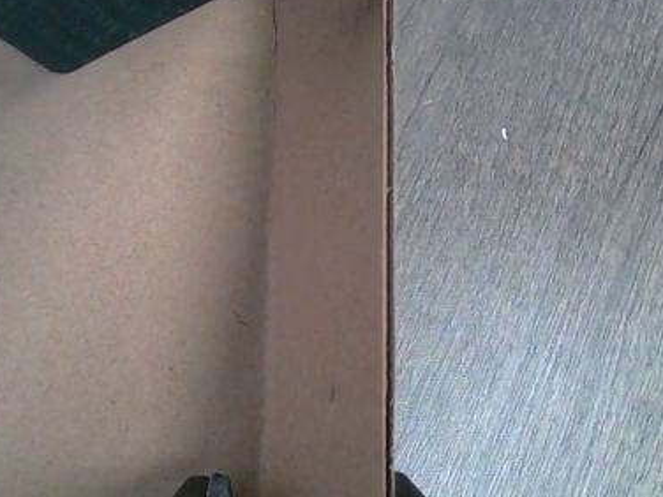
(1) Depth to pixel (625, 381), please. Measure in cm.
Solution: 17.9 cm
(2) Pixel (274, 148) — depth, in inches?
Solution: 5.4 in
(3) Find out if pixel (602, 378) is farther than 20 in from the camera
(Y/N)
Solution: N
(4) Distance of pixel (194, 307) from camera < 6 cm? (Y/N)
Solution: N
